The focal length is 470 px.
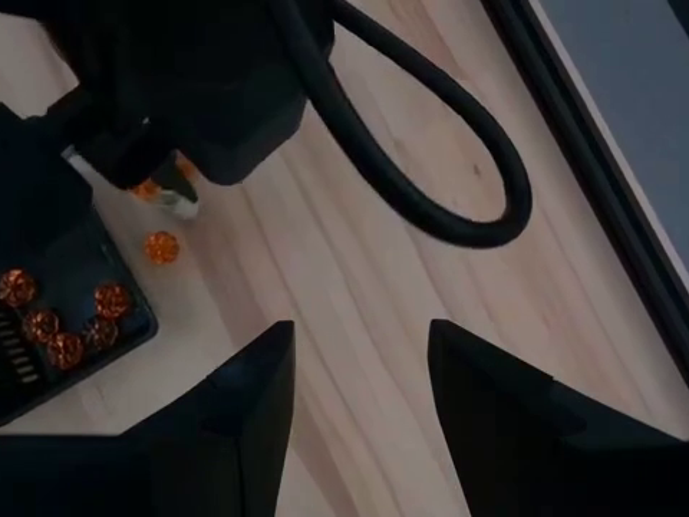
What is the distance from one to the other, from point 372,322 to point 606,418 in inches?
10.55

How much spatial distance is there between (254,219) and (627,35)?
4.970 ft

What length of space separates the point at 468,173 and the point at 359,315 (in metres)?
0.132

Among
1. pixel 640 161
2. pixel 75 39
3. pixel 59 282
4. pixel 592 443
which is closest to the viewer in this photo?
pixel 592 443

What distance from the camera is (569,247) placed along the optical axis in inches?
13.79

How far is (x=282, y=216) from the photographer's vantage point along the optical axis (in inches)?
13.13

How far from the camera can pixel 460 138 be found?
0.353 metres

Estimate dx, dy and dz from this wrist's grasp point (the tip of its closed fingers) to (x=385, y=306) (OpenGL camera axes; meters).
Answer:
(0.025, -0.014, -0.223)

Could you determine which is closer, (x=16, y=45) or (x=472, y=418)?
(x=472, y=418)

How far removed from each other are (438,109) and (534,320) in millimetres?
170

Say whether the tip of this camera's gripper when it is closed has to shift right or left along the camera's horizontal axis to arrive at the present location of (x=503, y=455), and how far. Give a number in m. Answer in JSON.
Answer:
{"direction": "right", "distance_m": 0.021}

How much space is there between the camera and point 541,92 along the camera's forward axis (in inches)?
13.95

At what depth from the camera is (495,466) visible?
0.247ft

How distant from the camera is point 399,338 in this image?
331mm

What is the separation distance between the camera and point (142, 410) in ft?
1.012

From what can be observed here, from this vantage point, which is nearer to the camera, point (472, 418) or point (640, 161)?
point (472, 418)

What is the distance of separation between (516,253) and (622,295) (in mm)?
84

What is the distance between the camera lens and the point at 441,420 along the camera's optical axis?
3.86 inches

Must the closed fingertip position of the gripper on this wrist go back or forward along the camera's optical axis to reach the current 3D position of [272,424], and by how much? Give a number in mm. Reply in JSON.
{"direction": "back", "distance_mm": 31}

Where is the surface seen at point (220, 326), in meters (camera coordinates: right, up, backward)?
(-0.087, -0.048, -0.320)

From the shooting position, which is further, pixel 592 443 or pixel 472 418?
pixel 472 418

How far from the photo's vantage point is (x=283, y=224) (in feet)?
1.092

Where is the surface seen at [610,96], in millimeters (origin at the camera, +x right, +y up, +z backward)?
(724, 441, -1314)

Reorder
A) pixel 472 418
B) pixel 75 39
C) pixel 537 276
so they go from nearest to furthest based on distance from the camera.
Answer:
1. pixel 472 418
2. pixel 75 39
3. pixel 537 276

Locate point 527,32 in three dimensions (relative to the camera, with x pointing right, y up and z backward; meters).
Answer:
(0.135, 0.167, -0.353)

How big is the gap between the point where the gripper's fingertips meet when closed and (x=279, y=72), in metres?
0.100

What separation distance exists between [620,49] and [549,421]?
5.413ft
